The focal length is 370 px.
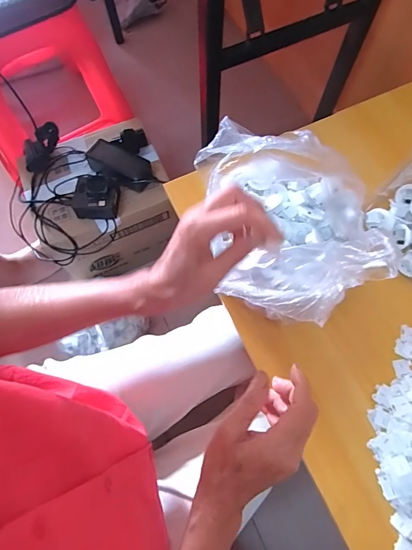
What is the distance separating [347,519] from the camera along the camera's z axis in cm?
40.9

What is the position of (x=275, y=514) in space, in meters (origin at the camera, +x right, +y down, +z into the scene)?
(0.147, 0.477, 0.844)

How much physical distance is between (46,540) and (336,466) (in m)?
0.290

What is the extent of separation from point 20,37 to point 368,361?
2.934 ft

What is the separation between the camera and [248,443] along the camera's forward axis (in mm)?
323

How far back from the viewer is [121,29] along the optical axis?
1.307m

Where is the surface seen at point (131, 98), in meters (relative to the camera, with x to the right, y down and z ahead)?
(-0.298, -0.726, 1.392)

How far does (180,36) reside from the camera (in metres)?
1.299

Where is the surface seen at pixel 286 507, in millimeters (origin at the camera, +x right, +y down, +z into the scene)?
(170, 461, 837)

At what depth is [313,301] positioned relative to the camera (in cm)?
35.1

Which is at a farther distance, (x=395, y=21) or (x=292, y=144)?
(x=395, y=21)

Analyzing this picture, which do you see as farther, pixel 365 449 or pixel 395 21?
pixel 395 21

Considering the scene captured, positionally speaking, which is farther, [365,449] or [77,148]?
[77,148]

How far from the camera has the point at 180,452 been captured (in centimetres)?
53.8

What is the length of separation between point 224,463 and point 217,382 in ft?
0.587

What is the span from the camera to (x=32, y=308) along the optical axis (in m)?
0.337

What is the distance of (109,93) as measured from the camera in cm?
127.0

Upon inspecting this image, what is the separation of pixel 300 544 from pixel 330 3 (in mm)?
1051

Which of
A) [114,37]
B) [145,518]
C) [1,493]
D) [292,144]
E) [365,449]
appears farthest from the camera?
[114,37]

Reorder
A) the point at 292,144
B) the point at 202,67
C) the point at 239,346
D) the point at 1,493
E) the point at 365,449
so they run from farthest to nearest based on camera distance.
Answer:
the point at 202,67
the point at 239,346
the point at 365,449
the point at 292,144
the point at 1,493

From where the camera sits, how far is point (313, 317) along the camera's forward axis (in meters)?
0.362

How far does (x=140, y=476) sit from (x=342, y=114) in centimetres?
55.6

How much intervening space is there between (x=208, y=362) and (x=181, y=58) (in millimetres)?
1275
